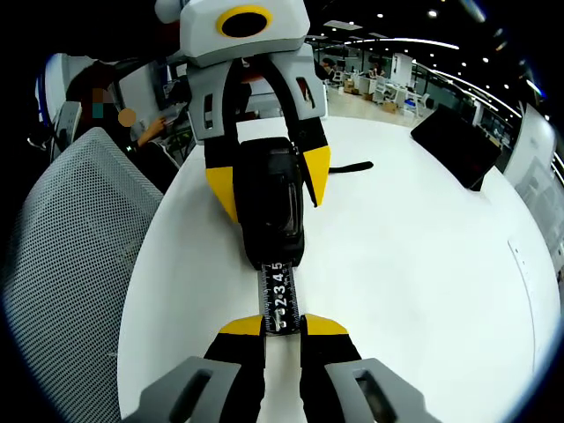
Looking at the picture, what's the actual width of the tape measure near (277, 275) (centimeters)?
About 2.3 centimeters

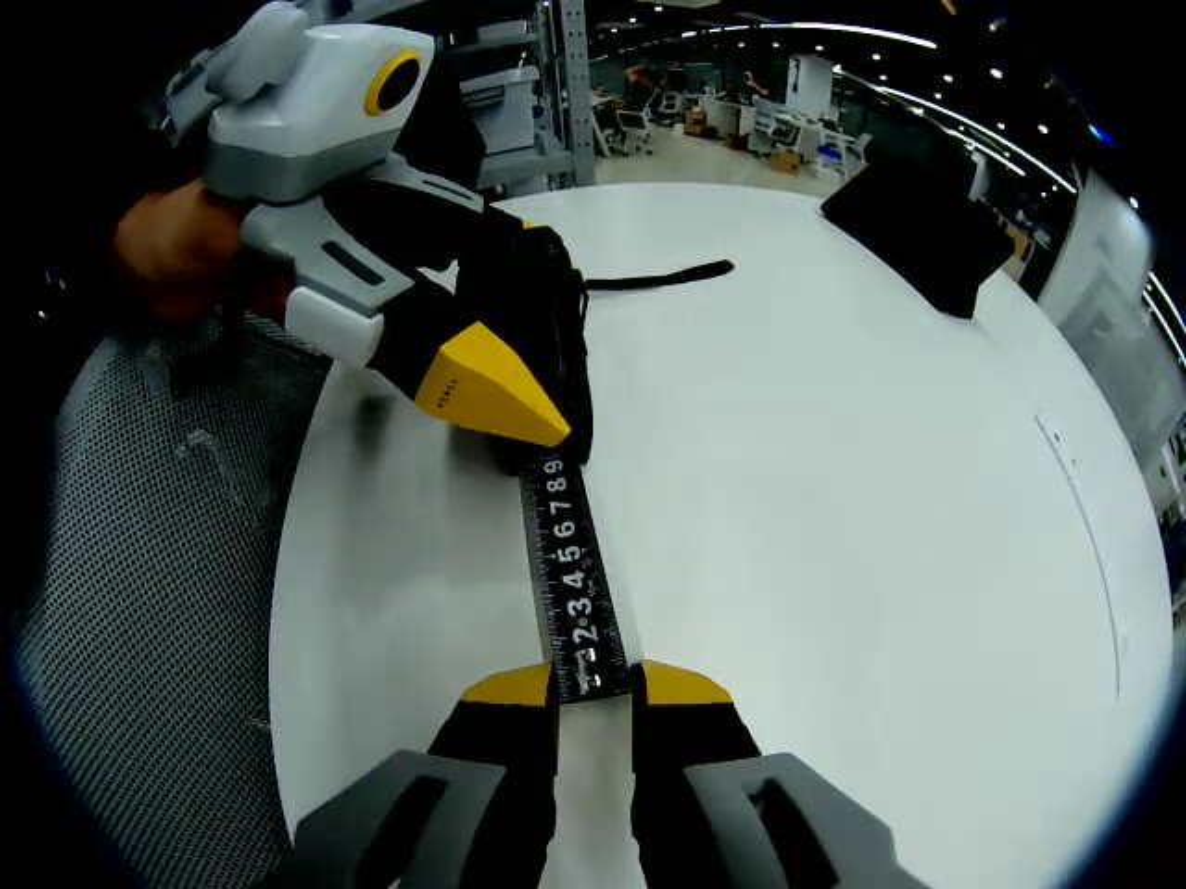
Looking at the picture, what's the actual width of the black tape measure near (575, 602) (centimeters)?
About 2.2 centimeters

